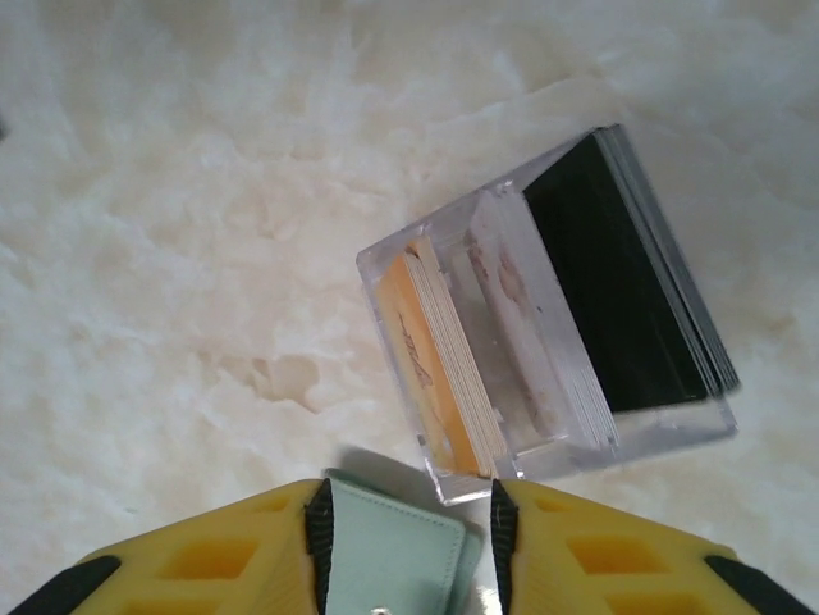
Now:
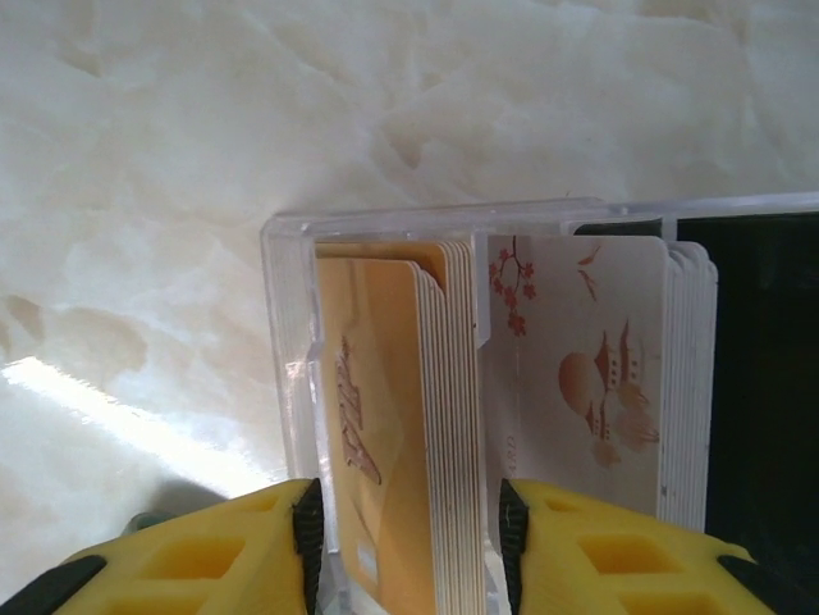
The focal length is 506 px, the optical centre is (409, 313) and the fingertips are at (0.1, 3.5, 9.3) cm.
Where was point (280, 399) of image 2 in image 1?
[393, 379]
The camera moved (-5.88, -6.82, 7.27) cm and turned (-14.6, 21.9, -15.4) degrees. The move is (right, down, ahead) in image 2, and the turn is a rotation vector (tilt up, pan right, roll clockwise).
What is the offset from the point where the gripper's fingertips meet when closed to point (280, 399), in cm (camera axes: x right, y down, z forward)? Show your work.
In image 1: (393, 379)
Lens distortion: small
With the camera's turn undone = (393, 379) rotated by (14.6, -21.9, 15.4) degrees = (187, 214)
Shift in y = 214 - 399 = -185 px
Pixels from centre = 214 - 313 = -99 px
Depth = (focal length * move down - pixels from centre * move ahead) / shift = (506 * (-6.82) - (-99) * 7.27) / (-185) = (-3450.92 - (-719.73)) / (-185) = -2731.19 / (-185) = 14.8 cm
Right of the camera = (x - centre x) * depth / focal length = (280 - 409) * 14.8 / 506 = -3.8 cm
Down from the camera = (y - centre y) * depth / focal length = (399 - 313) * 14.8 / 506 = 2.5 cm
From the fingertips = (right, down, depth) - fingertips = (-3.8, 2.5, 14.8) - (0.1, 3.5, 9.3) = (-3.9, -1.0, 5.5) cm
Would closing now pinch that exact spot? no
